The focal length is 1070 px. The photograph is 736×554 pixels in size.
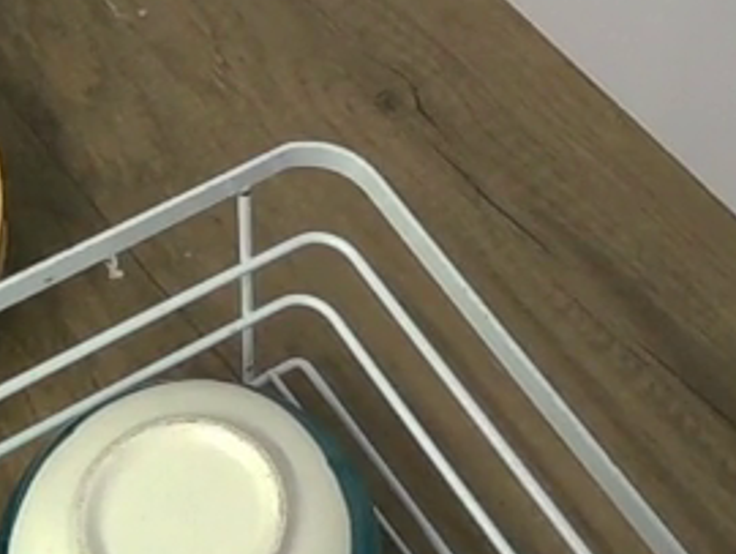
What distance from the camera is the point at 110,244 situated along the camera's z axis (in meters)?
0.285

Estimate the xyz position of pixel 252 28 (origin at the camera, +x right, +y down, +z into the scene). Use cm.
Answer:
(-5.3, -11.4, 48.8)

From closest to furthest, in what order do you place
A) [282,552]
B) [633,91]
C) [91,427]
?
[282,552] < [91,427] < [633,91]

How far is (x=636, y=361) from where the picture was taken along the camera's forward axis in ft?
1.398

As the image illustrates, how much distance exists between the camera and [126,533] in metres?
0.285

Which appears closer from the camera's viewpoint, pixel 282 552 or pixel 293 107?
pixel 282 552

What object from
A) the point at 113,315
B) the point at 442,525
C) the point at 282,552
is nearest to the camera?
the point at 282,552

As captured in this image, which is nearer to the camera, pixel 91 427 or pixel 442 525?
pixel 91 427

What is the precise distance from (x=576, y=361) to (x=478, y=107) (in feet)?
0.429

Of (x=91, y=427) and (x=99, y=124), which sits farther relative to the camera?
(x=99, y=124)

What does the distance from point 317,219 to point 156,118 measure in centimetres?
8.3

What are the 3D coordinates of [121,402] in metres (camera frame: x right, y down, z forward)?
(-0.072, 0.036, 0.314)

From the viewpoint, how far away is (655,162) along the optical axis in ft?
1.582

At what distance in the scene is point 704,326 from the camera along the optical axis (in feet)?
1.441

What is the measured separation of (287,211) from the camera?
439 mm

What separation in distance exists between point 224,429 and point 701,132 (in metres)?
0.271

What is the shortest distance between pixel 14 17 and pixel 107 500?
0.877 ft

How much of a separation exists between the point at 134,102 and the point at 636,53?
223 millimetres

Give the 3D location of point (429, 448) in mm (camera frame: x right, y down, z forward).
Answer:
(20, 56, 352)

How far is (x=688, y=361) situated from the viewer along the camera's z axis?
0.429m

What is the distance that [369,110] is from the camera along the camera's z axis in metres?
0.473

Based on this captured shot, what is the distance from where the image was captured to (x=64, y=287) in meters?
0.407
